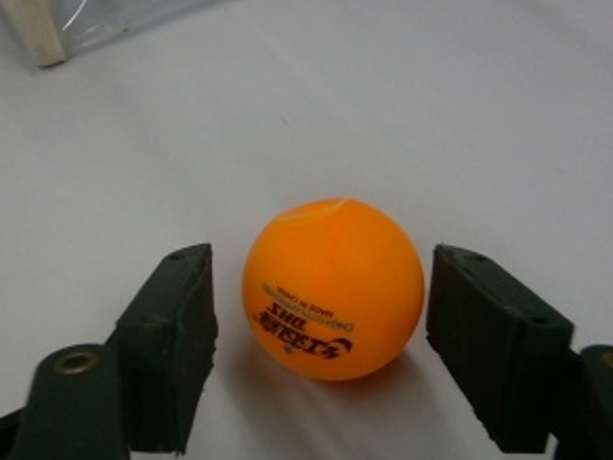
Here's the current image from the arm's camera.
### Tell me how wide the orange ball is.
3.3 centimetres.

### How far from the camera would you say the orange ball is?
7.5 centimetres.

